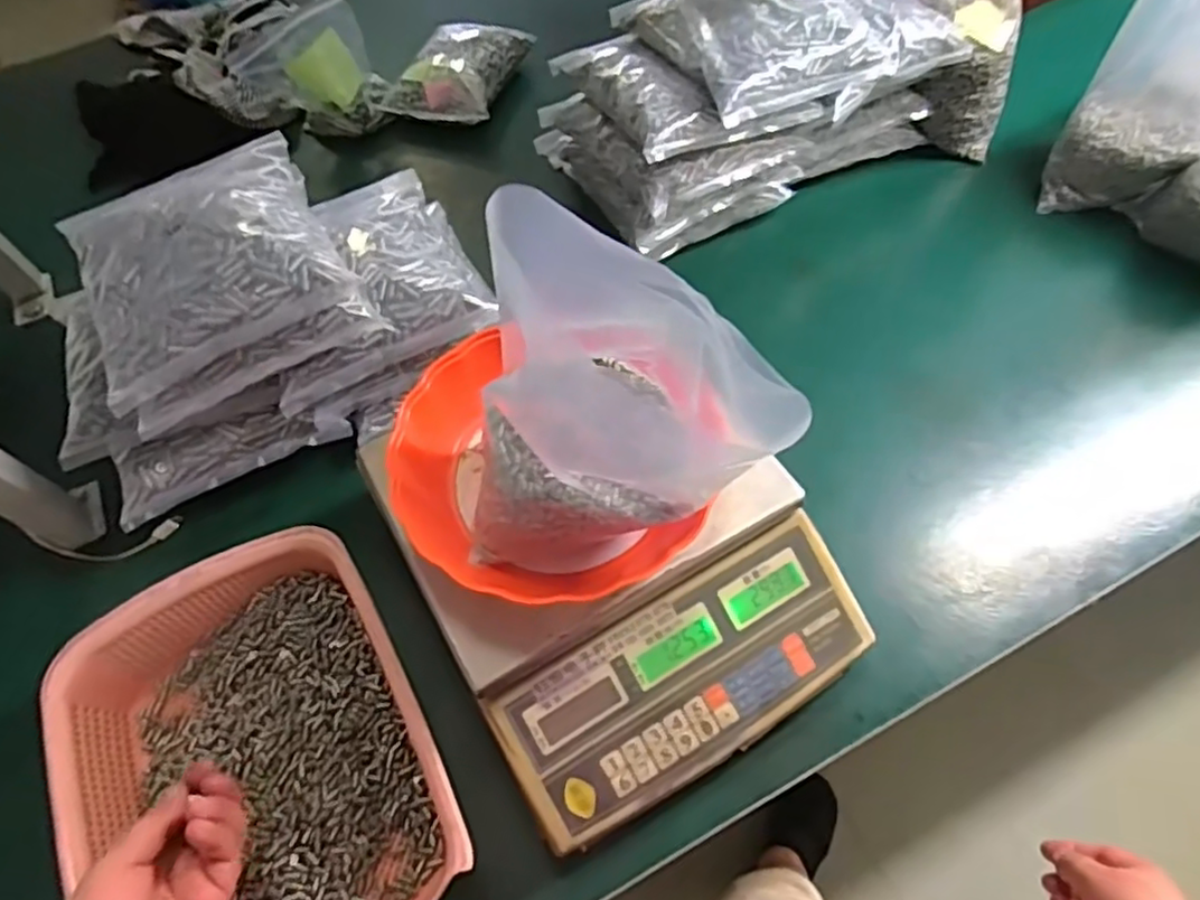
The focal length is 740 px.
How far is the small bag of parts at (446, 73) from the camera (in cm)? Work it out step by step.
Endpoints: (377, 108), (534, 36)
Actual span ~ 21.0 cm
Span in pixels = sqrt((534 - 377)**2 + (108 - 36)**2) = 173 px
Depth = focal length * actual span / span in pixels = 740 * 21.0 / 173 = 89.8 cm
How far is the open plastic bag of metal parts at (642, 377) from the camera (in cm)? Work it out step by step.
Endpoints: (532, 186), (532, 571)
Actual span ~ 20.8 cm
Span in pixels = 571 - 186 = 385 px
Depth = focal length * actual span / span in pixels = 740 * 20.8 / 385 = 40.0 cm
